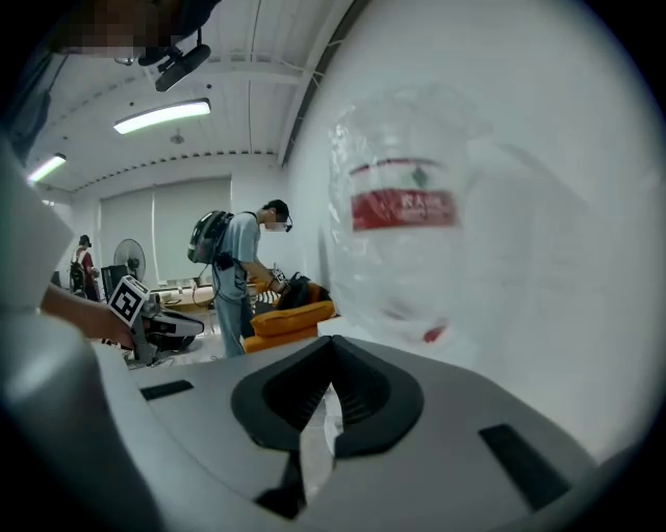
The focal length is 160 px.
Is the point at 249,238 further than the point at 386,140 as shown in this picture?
Yes

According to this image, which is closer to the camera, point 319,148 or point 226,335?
point 226,335

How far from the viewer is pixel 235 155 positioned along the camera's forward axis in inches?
85.72

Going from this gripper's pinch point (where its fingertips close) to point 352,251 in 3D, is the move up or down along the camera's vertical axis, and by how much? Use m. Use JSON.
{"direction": "up", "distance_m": 0.073}

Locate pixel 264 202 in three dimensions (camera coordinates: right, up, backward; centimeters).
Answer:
(-122.7, 108.9, -255.1)

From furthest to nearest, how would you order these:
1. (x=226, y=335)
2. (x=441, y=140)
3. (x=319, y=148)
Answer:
(x=319, y=148)
(x=226, y=335)
(x=441, y=140)

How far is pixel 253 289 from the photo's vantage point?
2.45 m

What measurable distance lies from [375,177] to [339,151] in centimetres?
11.0

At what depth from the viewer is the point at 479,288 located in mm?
324

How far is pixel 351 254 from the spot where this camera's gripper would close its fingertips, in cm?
17.9

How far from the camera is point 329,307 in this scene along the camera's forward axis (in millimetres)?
1012

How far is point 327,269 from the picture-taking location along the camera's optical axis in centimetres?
136.5

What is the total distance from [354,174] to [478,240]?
353mm

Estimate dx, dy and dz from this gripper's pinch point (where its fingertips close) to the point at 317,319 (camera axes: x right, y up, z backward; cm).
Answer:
(-10.0, -31.3, -88.6)

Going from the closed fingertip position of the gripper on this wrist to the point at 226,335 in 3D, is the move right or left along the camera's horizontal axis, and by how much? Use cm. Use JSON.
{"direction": "left", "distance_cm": 77.8}

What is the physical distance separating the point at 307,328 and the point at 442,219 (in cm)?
94.7

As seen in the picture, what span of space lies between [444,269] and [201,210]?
131.55 inches

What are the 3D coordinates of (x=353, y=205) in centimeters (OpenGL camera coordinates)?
(3.1, 9.4, -24.5)

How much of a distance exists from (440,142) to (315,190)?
4.465 feet

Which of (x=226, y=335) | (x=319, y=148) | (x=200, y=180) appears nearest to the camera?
(x=226, y=335)

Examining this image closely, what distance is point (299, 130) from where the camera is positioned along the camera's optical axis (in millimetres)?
1744

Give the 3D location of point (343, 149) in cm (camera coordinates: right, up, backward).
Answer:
(1.7, 20.8, -24.9)

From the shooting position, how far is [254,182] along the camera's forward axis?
2.43 m

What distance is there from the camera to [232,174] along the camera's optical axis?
88.23 inches

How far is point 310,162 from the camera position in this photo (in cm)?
146.0

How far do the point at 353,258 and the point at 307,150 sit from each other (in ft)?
5.91

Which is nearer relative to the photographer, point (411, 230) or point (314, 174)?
point (411, 230)
